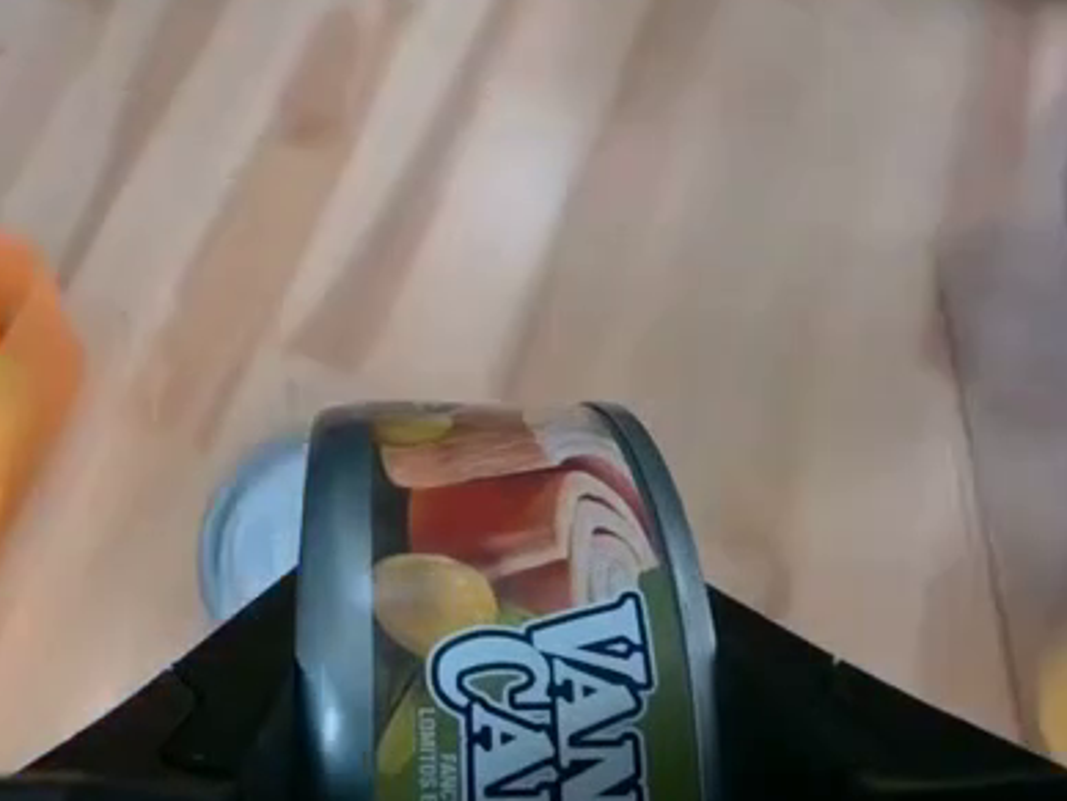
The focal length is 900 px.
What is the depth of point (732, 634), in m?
0.08
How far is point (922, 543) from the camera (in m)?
0.32
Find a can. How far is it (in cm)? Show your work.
Position in the image: (501, 590)
Edge pixels: (303, 677), (710, 677)
Apparent size = 710 - 303 = 407 px
Actual size ~ 3.5 cm
Depth = focal length * actual size / apparent size = 900 * 3.5 / 407 = 7.7 cm
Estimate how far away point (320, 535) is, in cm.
8.3
